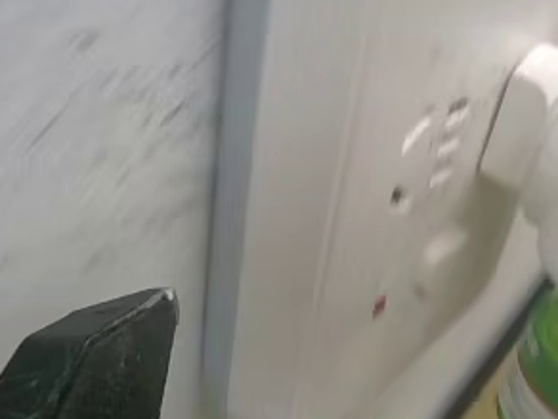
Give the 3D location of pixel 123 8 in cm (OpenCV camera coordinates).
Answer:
(-1.9, -2.5, 9.9)

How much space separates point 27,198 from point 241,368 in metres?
0.05

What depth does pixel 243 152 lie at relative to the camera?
0.385ft

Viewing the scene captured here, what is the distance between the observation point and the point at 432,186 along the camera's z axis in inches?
5.63

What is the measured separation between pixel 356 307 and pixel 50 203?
0.206ft

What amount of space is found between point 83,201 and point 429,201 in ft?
0.22

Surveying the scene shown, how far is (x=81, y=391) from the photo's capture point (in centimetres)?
7.4

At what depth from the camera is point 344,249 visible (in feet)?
0.43

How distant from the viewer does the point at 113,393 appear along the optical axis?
0.08m

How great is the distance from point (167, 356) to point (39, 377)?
0.84 inches

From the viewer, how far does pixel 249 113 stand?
11.4cm

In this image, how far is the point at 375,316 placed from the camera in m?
0.15

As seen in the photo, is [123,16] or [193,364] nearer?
[123,16]

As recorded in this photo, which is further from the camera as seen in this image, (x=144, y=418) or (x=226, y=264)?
(x=226, y=264)

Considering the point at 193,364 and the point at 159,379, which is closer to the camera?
the point at 159,379

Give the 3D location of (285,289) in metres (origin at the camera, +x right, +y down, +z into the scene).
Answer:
(0.001, 0.014, 0.131)

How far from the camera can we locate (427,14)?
11.6cm

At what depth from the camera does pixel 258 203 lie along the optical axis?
12.1cm

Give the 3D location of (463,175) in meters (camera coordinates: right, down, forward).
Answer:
(0.038, -0.007, 0.151)
